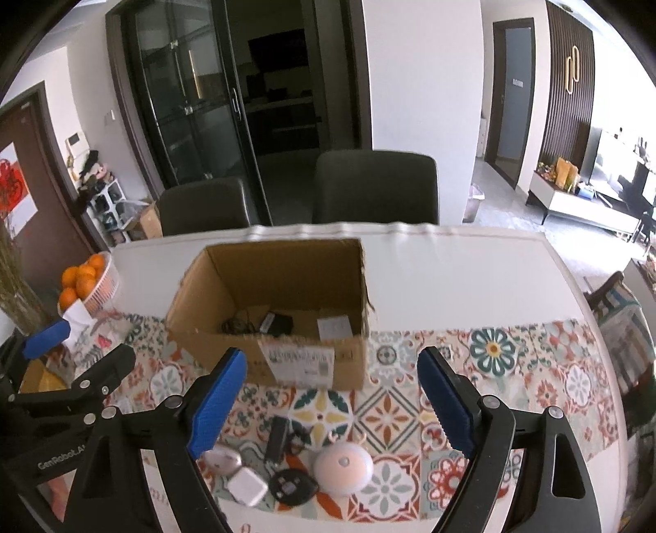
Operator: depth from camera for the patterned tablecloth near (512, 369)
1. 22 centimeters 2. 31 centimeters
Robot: 2
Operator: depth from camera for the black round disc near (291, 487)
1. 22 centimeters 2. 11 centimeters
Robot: 1
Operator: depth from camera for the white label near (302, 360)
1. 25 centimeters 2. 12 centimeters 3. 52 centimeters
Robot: 1
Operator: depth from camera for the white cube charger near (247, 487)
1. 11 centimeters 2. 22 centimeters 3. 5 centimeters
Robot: 2
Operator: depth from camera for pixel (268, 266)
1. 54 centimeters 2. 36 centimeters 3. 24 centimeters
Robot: 2
